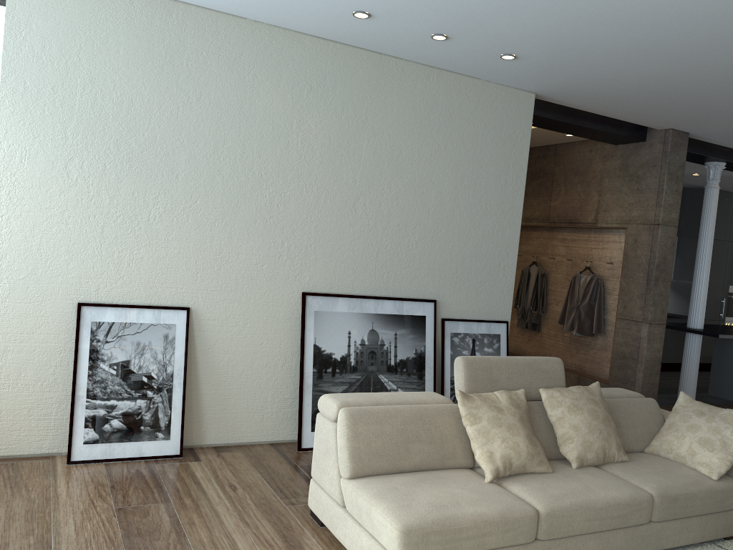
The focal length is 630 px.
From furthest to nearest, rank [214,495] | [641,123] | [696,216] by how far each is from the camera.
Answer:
[696,216], [641,123], [214,495]

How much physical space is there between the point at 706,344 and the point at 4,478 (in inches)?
405

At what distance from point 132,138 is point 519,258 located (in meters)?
5.62

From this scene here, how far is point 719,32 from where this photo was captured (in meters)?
3.79

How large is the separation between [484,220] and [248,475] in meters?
2.84

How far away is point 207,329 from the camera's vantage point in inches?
174

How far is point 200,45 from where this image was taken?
13.9 feet

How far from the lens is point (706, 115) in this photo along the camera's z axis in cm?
573

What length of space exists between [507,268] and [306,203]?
1.97 metres

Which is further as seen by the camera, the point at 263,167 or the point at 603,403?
the point at 263,167

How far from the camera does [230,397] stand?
14.9 feet

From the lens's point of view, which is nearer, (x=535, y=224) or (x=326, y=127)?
(x=326, y=127)

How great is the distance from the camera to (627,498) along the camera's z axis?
3270mm

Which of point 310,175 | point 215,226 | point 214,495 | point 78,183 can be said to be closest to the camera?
point 214,495

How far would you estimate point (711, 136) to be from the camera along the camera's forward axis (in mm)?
6547

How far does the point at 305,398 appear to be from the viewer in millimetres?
4642

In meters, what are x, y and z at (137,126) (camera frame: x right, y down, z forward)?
(-1.48, -0.96, 4.11)

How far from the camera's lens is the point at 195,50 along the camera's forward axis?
13.9ft

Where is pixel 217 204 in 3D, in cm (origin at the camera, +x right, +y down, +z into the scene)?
(-103, -49, 438)

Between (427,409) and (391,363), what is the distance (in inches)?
61.5

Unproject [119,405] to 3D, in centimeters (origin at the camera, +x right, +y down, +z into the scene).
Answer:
(-159, 84, 408)

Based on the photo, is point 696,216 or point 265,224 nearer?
point 265,224

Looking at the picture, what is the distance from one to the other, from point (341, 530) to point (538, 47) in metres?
3.35
